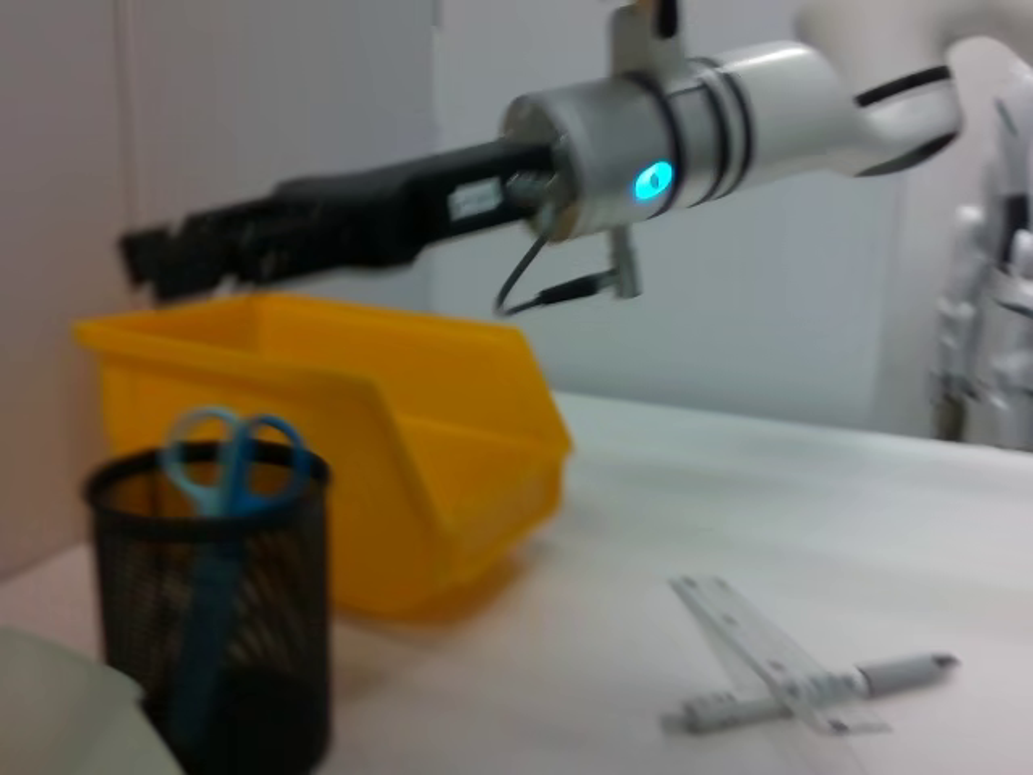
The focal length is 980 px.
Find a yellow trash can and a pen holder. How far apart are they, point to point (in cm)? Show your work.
Yellow trash can: at (431, 415), depth ≈ 56.1 cm
Pen holder: at (170, 564), depth ≈ 30.8 cm
Offset in the image plane ≈ 7.4 cm
Depth offset = 56.1 − 30.8 = 25.3 cm
Distance = √(offset in the image plane² + depth offset²) = √(7.4² + 25.3²) = 26.4 cm
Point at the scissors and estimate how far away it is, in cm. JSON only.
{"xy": [228, 499], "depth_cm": 34.6}
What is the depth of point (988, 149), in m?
2.015
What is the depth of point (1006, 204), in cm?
191.4
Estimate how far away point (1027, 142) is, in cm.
179.2
